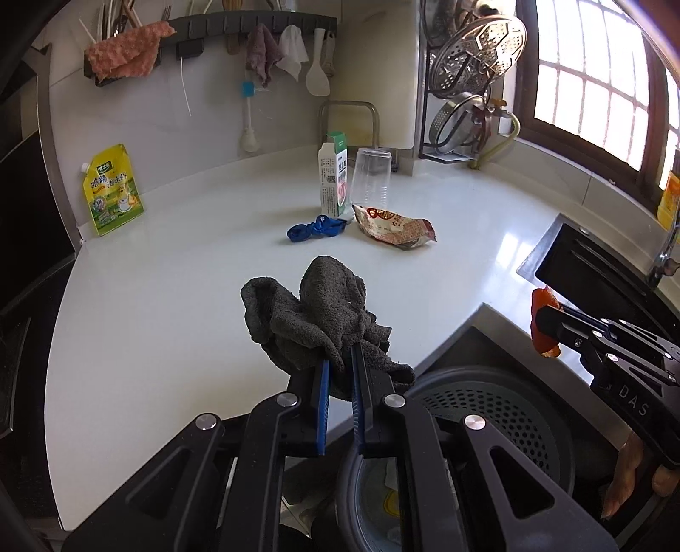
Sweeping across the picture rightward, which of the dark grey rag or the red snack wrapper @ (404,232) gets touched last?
the red snack wrapper

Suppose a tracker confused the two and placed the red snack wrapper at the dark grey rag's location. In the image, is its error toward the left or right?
left

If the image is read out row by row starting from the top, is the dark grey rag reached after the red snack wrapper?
yes

